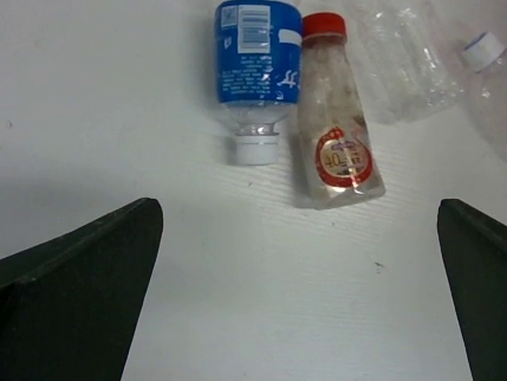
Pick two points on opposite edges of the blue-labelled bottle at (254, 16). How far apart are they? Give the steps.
Real span ≈ 5.9 cm
Opposite edges: (215, 17), (300, 15)
Span in the image = √((300 - 215)² + (17 - 15)²) = 85 px
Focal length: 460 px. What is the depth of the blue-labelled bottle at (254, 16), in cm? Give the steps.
Depth = focal length × real span / span in the image = 460 × 5.9 / 85 = 31.9 cm
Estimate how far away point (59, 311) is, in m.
0.093
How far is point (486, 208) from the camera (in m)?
0.418
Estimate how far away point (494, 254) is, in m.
0.102
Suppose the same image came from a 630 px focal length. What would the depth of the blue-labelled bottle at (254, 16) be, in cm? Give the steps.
Depth = focal length × real span / span in the image = 630 × 5.9 / 85 = 43.7 cm
